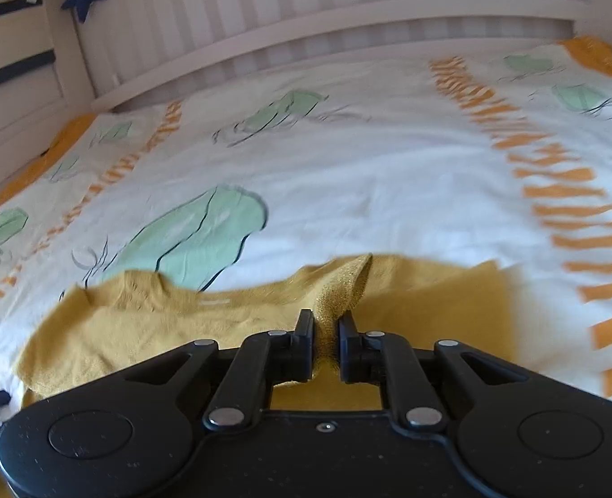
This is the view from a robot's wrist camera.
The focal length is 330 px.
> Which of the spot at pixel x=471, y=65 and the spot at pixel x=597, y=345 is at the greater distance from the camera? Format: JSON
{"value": "spot at pixel x=471, y=65"}
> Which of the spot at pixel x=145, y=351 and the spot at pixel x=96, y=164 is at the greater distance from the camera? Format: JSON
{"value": "spot at pixel x=96, y=164"}
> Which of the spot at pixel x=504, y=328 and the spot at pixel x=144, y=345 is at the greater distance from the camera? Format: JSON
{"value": "spot at pixel x=144, y=345"}
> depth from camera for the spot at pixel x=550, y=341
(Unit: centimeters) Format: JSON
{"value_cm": 14.5}
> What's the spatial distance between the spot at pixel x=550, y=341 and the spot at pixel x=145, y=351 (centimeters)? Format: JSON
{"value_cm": 27.1}
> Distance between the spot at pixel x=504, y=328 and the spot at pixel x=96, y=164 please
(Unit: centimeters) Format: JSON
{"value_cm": 94.1}
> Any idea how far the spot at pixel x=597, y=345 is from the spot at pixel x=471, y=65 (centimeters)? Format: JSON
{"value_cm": 78.3}
